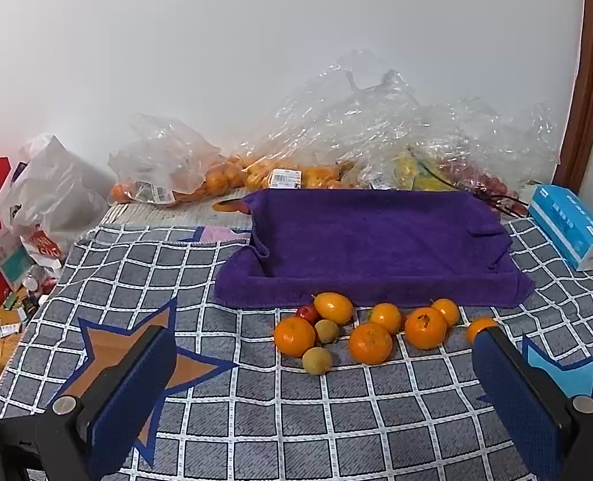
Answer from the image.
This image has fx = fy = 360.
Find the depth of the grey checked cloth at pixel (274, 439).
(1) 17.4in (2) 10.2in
2
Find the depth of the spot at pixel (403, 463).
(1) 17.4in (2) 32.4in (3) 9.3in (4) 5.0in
3
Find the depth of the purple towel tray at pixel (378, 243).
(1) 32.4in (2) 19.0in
2
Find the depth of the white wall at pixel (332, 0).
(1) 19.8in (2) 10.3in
1
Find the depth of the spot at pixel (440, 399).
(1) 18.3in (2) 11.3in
2
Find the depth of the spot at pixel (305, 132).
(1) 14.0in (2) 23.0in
2
